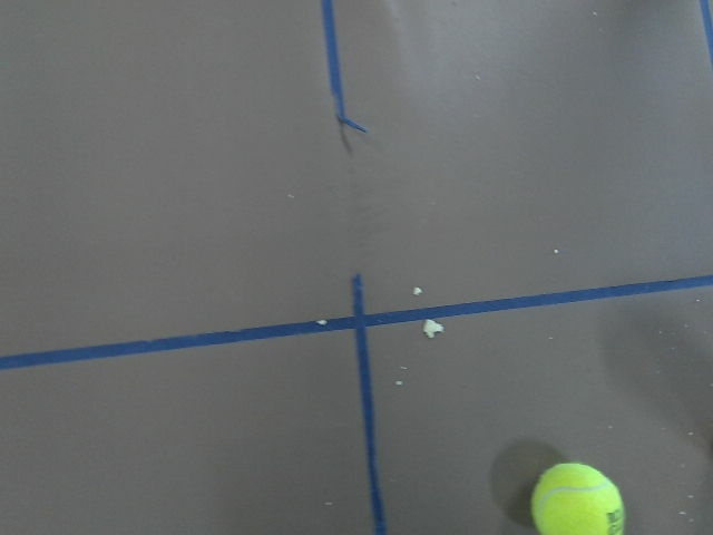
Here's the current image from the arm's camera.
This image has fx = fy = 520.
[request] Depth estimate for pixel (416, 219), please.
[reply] Pixel (416, 219) sits about 0.449 metres away.
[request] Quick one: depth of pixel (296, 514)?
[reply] Its depth is about 0.407 metres.
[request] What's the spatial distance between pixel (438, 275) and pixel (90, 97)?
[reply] 0.320 metres
